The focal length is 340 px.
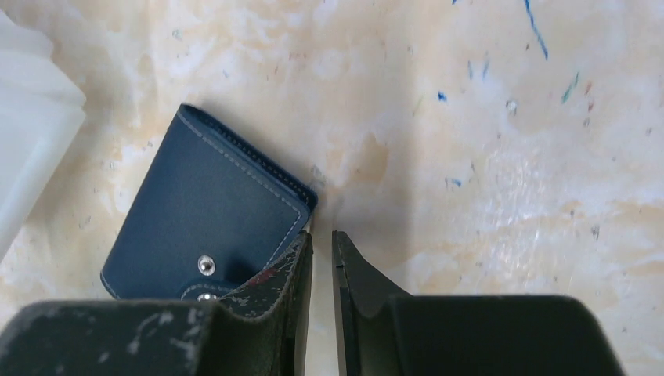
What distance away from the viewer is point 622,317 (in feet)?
0.422

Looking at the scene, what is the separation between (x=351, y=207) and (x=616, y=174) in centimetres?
9.9

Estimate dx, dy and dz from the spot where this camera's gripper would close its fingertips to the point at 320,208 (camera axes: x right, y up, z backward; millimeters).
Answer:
(-1, 12, -4)

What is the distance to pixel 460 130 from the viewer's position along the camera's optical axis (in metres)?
0.132

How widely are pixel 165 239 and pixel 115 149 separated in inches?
2.35

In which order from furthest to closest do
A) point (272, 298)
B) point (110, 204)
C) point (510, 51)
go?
point (110, 204) → point (510, 51) → point (272, 298)

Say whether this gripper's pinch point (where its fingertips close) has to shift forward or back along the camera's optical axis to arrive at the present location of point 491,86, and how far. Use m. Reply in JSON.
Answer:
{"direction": "back", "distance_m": 0.022}

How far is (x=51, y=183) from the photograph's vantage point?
0.193 m

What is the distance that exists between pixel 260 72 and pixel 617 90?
5.38 inches

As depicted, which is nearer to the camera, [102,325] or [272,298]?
[102,325]

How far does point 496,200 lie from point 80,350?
13.6 centimetres

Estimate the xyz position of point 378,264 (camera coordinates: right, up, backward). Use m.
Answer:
(0.021, -0.033, -0.150)

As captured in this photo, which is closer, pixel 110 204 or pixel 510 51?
pixel 510 51

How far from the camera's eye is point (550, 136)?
0.125 metres

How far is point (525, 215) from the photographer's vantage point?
0.131 meters

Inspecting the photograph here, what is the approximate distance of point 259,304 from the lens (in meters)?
0.072

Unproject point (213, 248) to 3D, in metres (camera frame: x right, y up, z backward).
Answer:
(-0.054, -0.027, -0.154)

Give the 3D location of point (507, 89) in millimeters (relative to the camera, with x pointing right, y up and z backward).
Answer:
(66, 38, -126)

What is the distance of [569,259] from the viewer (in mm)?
130

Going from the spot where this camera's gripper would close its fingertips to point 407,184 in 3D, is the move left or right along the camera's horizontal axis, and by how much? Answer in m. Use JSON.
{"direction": "right", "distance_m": 0.035}

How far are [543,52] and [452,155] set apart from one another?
1.87 inches

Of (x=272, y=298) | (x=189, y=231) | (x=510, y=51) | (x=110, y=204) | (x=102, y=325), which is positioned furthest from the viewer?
(x=110, y=204)

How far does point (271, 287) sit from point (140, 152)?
0.129 m

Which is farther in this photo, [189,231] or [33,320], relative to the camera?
[189,231]

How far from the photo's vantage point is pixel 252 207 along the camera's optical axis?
14.7 cm

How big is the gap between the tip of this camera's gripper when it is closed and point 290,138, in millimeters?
46

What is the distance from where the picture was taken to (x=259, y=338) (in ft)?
0.151
